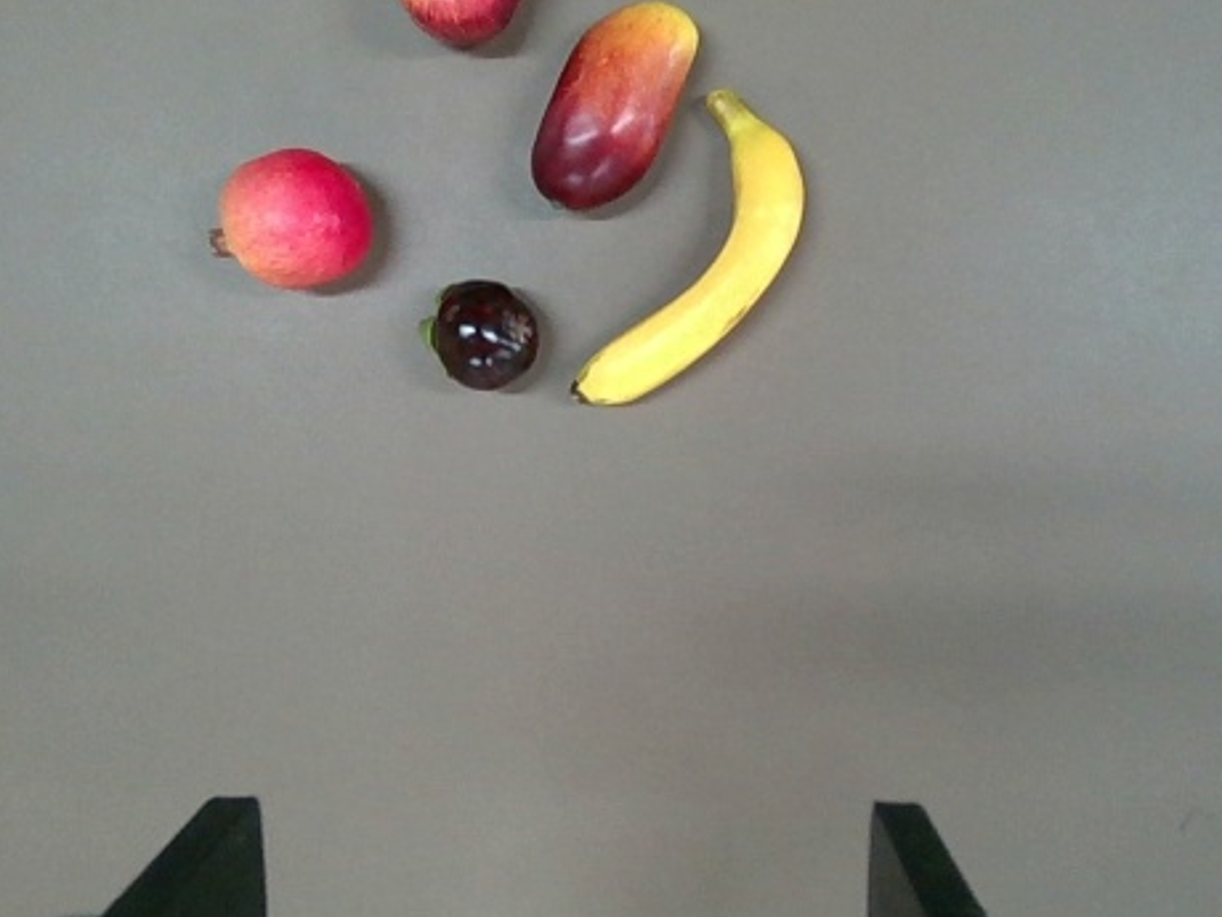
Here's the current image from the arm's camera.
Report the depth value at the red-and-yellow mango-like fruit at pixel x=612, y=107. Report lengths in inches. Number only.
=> 21
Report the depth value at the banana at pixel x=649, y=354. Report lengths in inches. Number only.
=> 23
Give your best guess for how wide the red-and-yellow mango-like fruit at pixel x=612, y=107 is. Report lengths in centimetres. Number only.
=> 6
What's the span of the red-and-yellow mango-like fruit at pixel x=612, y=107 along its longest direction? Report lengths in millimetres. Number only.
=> 118
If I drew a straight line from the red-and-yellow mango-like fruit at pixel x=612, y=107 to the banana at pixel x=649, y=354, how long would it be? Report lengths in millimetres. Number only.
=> 132
